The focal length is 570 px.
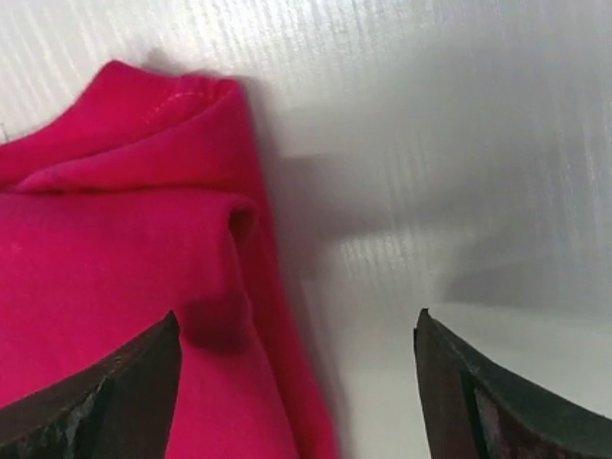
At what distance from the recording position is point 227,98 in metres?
0.150

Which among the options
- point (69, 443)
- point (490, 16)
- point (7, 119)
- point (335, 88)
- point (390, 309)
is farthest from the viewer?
point (7, 119)

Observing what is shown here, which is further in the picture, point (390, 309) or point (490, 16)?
point (390, 309)

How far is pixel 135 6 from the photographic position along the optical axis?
155mm

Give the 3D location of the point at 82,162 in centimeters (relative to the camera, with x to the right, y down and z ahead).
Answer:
(-6.3, -1.9, 16.1)

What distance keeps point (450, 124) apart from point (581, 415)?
76 mm

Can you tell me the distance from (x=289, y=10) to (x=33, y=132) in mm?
94

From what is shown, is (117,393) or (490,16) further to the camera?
(490,16)

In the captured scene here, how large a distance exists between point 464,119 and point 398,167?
0.021m

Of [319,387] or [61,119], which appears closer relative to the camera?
[61,119]

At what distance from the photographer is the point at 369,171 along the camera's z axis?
150mm

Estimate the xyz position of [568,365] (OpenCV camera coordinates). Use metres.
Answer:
(0.073, 0.038, 0.152)

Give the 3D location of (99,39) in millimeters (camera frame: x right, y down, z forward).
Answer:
(-59, -54, 164)

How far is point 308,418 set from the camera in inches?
7.17

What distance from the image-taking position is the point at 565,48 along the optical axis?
0.393 ft

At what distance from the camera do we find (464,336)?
6.34 inches

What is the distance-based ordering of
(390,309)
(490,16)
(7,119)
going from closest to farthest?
(490,16) → (390,309) → (7,119)

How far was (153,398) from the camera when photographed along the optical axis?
0.401 ft

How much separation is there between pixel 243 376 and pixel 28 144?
0.100 meters

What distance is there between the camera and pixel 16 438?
7.5 cm

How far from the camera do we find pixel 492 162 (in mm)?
136

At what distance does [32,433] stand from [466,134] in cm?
10.9
